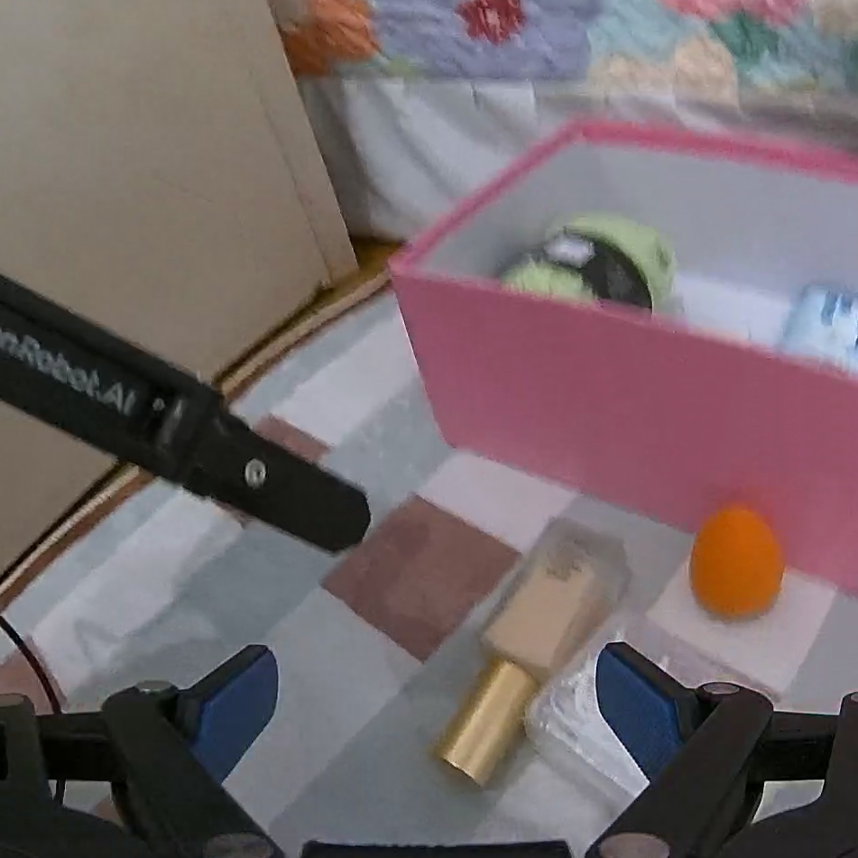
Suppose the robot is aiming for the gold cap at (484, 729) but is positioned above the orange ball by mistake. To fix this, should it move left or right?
Left
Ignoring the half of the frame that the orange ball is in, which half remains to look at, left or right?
Left
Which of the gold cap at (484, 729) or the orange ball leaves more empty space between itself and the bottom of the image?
The orange ball
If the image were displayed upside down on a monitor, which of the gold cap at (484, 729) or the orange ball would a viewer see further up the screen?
The gold cap
